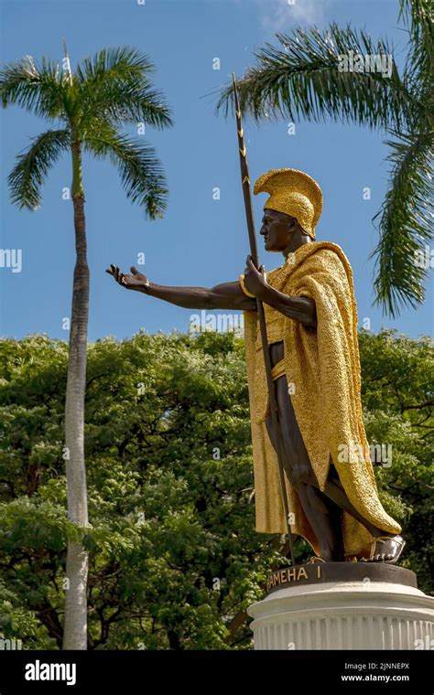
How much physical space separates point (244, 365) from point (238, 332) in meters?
2.63

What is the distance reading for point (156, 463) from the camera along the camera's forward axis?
21.0 m

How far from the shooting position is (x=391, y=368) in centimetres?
2261

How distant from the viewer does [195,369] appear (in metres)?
20.7

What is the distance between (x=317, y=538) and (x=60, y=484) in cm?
1088

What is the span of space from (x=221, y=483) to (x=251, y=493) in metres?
0.54

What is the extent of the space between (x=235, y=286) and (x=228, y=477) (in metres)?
10.8

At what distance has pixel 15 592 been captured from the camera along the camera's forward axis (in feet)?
57.4

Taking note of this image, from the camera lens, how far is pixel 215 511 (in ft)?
62.5

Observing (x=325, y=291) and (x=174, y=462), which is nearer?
(x=325, y=291)

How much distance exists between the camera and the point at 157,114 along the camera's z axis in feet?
62.0

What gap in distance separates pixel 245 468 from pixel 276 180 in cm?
1068

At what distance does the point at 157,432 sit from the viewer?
850 inches

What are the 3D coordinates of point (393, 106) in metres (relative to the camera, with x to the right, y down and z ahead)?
(2.18, -2.98, 13.66)

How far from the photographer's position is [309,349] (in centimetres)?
805

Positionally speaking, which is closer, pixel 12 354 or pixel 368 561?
pixel 368 561

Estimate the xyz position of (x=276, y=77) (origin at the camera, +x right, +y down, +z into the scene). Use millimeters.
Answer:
(720, -3300, 13484)

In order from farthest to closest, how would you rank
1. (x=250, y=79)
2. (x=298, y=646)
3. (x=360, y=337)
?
(x=360, y=337) → (x=250, y=79) → (x=298, y=646)

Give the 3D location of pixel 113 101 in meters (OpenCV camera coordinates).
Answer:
(-1.74, -4.13, 18.50)

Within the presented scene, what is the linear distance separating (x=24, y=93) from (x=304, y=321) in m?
11.7

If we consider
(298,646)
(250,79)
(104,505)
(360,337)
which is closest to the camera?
(298,646)

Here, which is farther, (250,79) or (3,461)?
(3,461)

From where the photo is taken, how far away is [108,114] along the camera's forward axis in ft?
62.0
